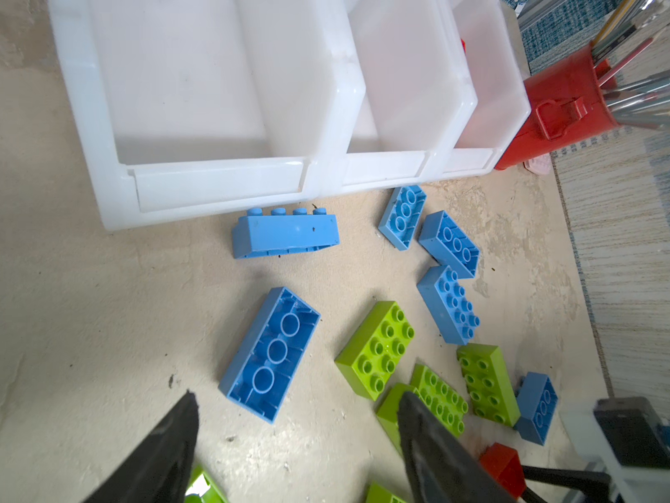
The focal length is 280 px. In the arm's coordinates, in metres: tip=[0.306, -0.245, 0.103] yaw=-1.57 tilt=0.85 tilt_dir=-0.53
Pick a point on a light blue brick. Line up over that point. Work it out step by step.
Light blue brick: at (271, 354)
Going straight down, the gripper lands at: (229, 372)
Offset right in the picture ~ 0.024 m
Offset up in the picture ~ 0.007 m
Picture right, in the arm's axes = (cos(yaw), sin(yaw)) = (cos(-1.57), sin(-1.57)) = (0.001, -1.000)
Picture up, in the arm's axes = (-sin(yaw), cos(yaw)) = (1.000, 0.001)
Move = offset right * picture right + offset up * picture up = 0.024 * (0.001, -1.000) + 0.007 * (1.000, 0.001) = (0.007, -0.024) m
Target = tip + move = (0.306, -0.245) + (0.007, -0.024) = (0.313, -0.269) m
Distance to move = sqrt(0.007**2 + (-0.024)**2) = 0.025 m
Lined up already (within 0.02 m)? 0.025 >= 0.02, so no
